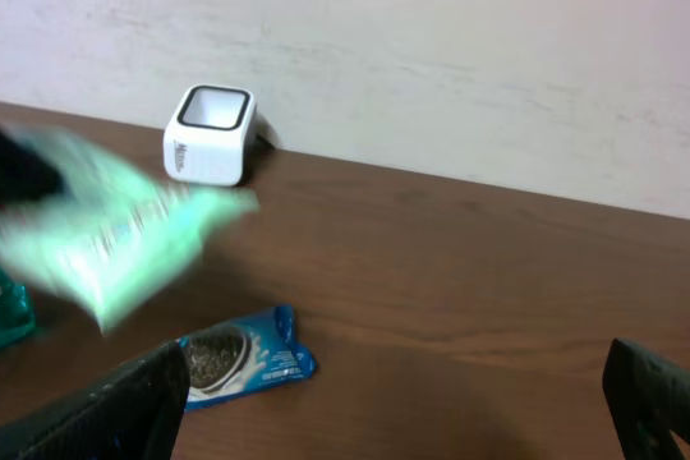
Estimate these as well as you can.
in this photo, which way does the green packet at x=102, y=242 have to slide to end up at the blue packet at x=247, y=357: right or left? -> Right
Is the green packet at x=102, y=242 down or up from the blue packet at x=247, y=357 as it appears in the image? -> Up
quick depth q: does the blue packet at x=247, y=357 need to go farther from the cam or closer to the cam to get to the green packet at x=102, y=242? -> Closer
